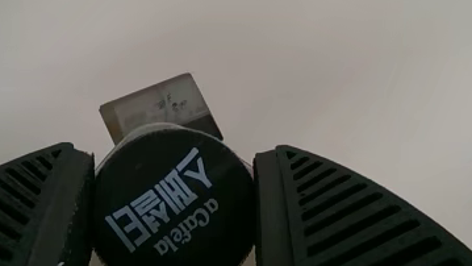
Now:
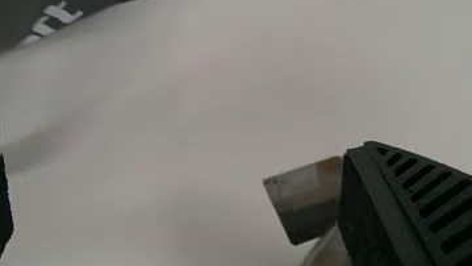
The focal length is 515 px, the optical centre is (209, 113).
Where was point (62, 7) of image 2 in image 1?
out of view
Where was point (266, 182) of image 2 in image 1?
[103, 106]
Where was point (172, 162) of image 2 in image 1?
out of view
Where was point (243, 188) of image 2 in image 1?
[76, 117]
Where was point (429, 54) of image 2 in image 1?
out of view
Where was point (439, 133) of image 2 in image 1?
[301, 41]
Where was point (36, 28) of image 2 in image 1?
out of view
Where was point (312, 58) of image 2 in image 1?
out of view
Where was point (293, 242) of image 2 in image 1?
hidden
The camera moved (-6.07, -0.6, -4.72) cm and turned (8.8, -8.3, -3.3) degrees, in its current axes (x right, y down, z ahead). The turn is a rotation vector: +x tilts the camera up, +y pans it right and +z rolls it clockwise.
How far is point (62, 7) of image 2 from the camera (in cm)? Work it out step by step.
Match in image 1: out of view, so can't triangulate
Estimated depth ≈ 39.4 cm
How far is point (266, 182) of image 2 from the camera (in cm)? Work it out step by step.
Match in image 1: (103, 106)
Lens distortion: small
Without the rotation = (103, 106) rotated by (-8.8, 8.3, 3.3) degrees = (177, 181)
Shift in x = 177 - 266 = -89 px
Pixels from centre = 177 - 209 = -32 px
Depth = (focal length × move right - pixels from centre × move ahead) / shift = (515 × (-6.07) - (-32) × (-4.72)) / (-89) = (-3126.05 - 151.04) / (-89) = -3277.09 / (-89) = 36.8 cm
